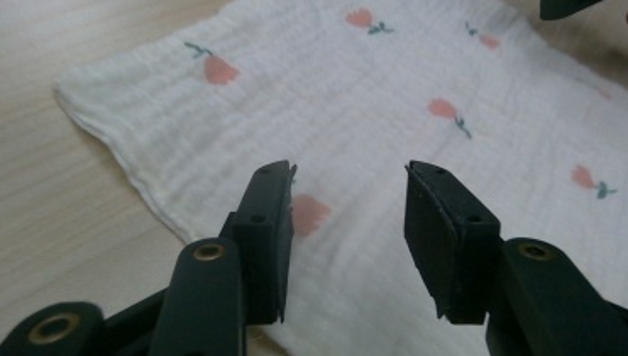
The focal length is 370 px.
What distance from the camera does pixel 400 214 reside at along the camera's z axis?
14.9 cm

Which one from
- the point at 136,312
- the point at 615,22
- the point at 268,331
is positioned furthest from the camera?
the point at 615,22

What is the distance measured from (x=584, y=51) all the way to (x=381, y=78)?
0.196 metres

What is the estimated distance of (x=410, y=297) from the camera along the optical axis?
0.131 m

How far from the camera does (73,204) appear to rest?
0.117 meters

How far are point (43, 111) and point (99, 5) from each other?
6.4 centimetres

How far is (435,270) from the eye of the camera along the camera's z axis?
0.077 metres

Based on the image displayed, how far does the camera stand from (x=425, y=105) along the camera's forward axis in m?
0.189

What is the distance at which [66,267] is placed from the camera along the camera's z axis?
107 millimetres

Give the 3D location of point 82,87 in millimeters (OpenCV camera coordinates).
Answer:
(-89, -35, 140)

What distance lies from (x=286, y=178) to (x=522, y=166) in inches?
5.70

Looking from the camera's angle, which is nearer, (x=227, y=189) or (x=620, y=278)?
(x=227, y=189)

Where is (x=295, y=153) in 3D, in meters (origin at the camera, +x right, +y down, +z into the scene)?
(-0.008, -0.010, 0.151)

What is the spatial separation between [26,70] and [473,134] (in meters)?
0.198

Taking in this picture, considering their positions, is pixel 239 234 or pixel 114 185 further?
pixel 114 185

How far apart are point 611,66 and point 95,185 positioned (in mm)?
346

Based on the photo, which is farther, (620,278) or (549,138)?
(549,138)

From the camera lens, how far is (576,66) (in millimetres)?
258

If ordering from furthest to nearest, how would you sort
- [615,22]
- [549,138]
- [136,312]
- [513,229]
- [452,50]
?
[615,22] > [452,50] > [549,138] > [513,229] > [136,312]

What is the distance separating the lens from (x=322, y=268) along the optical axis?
0.420ft

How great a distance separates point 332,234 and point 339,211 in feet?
0.035

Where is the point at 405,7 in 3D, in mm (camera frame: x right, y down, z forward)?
(60, -112, 237)

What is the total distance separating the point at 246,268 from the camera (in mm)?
75
